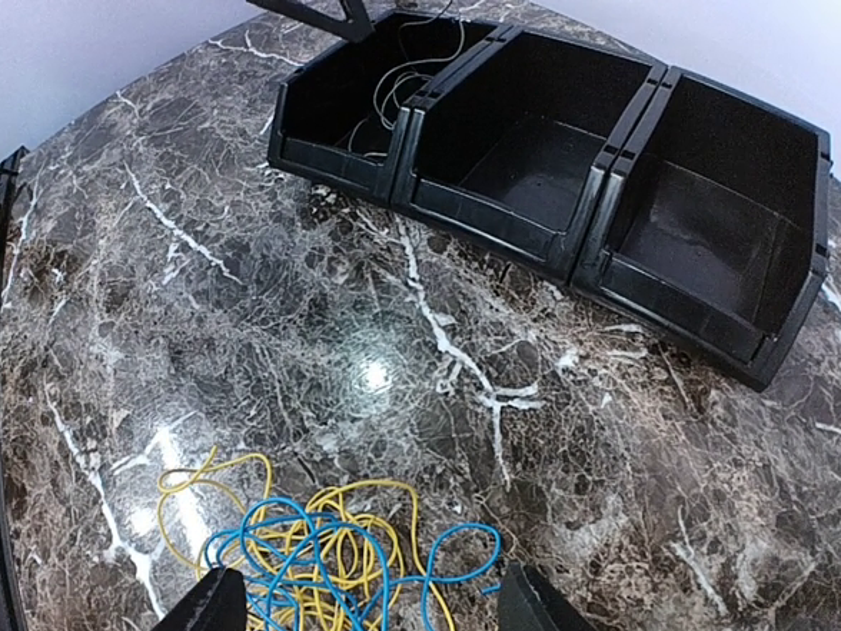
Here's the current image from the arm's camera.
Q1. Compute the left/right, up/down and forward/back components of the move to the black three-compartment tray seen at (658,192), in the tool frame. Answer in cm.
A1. Right: 20.2 cm, up: 5.7 cm, forward: 25.0 cm.

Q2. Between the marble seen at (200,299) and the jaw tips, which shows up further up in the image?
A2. The marble seen at (200,299).

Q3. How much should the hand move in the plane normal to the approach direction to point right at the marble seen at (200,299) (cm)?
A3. Left: 12.2 cm, down: 2.8 cm.

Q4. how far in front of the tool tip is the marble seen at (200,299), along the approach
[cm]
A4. About 25.3 cm.

